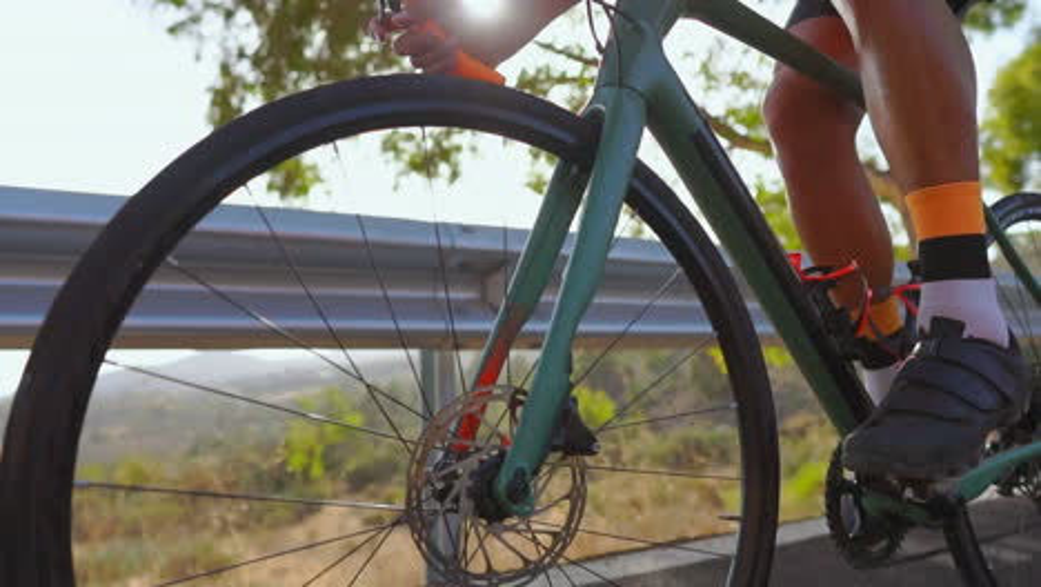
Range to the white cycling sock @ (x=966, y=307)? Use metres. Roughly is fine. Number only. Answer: 1.4
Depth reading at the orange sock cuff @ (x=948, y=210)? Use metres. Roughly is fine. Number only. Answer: 1.4
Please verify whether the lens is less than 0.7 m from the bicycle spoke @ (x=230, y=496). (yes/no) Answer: no
